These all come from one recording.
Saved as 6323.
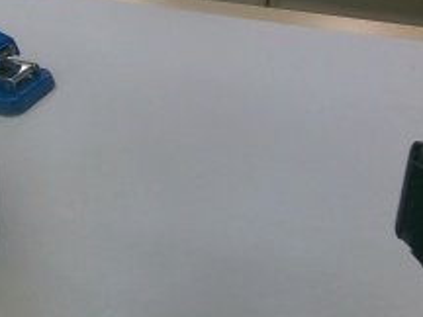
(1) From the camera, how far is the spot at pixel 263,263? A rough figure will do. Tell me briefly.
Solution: It's about 18 cm away.
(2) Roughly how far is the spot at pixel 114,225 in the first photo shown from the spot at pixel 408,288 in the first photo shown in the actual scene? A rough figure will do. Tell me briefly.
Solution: 12 cm
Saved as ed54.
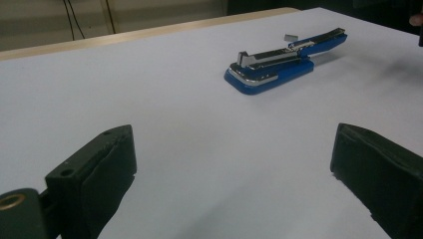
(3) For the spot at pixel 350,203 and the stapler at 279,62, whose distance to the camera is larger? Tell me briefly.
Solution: Farther: the stapler at 279,62
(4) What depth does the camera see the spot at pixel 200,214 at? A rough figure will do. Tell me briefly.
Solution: The spot at pixel 200,214 sits about 15 cm away.
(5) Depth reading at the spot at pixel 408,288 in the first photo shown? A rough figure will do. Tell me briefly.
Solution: That's 18 cm.
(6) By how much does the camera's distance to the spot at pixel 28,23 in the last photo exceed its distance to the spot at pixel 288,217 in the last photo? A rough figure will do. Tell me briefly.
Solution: Depth difference is 91 cm.
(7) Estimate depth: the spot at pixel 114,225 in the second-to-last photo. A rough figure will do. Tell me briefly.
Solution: I'd estimate 19 cm.
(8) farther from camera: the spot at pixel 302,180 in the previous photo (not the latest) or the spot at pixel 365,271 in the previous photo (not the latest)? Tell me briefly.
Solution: The spot at pixel 302,180 in the previous photo (not the latest) lies farther out.
